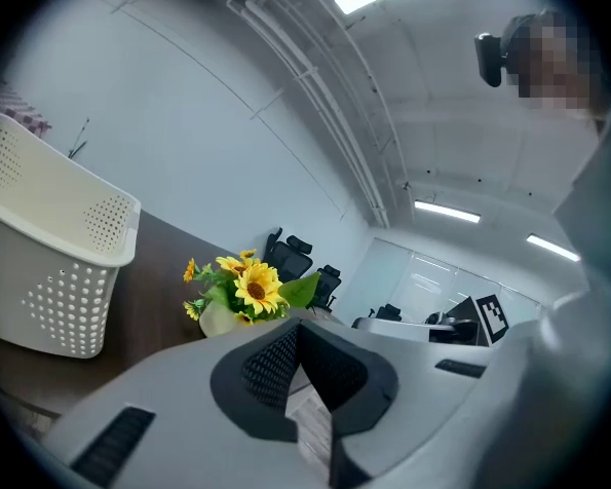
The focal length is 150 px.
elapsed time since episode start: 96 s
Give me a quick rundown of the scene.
It's an indoor space with pale walls, ceiling lights and glass panels at the back. A white plastic basket and a pot of yellow flowers sit on a dark brown surface, with black office chairs behind. The gripper fills the lower part of the view, and a person with a blurred face is at the upper right.
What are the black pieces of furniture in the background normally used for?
They're chairs, normally used for sitting on.
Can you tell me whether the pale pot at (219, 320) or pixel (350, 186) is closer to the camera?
the pale pot at (219, 320)
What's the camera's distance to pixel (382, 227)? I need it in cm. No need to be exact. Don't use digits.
three hundred ninety-one centimetres
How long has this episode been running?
It's been running for 96 seconds.
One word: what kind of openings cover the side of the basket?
Holes
